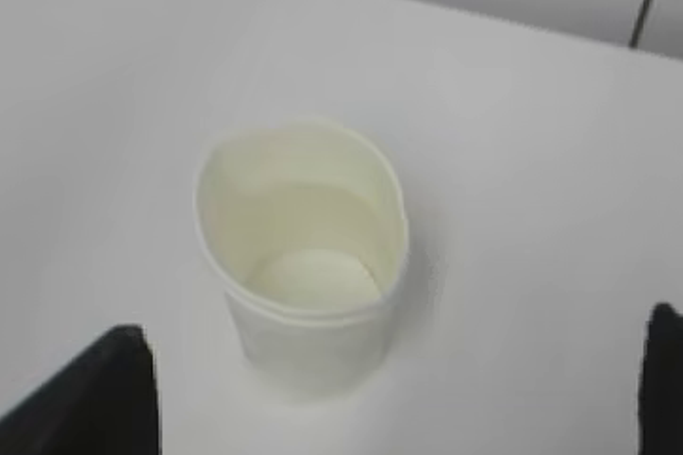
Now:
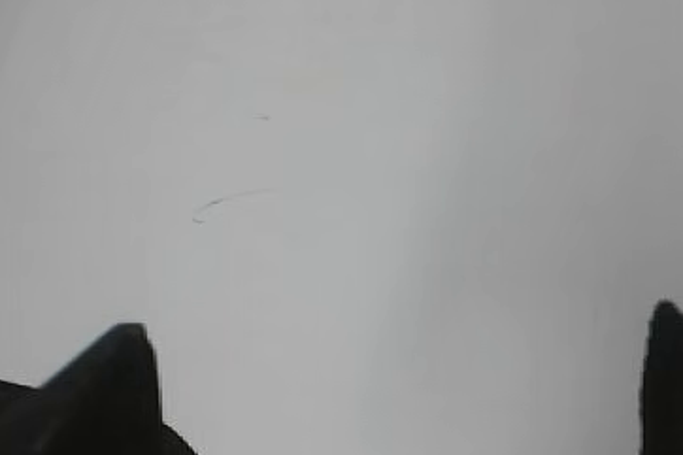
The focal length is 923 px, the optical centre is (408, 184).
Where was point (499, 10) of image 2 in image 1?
out of view
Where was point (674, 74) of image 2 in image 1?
out of view
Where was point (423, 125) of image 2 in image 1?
out of view
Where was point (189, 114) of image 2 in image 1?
out of view
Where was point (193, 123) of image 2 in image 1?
out of view
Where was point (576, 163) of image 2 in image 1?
out of view
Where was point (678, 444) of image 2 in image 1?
on the gripper
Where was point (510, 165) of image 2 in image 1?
out of view
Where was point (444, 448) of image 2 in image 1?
out of view
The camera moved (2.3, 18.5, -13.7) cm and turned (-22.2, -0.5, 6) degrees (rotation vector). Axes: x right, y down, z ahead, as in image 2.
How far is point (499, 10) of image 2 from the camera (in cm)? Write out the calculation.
Same point in image 1: out of view, so can't triangulate
Estimated depth ≈ 43.5 cm
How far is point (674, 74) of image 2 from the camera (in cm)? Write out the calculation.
Same point in image 1: out of view, so can't triangulate
Estimated depth ≈ 42.4 cm
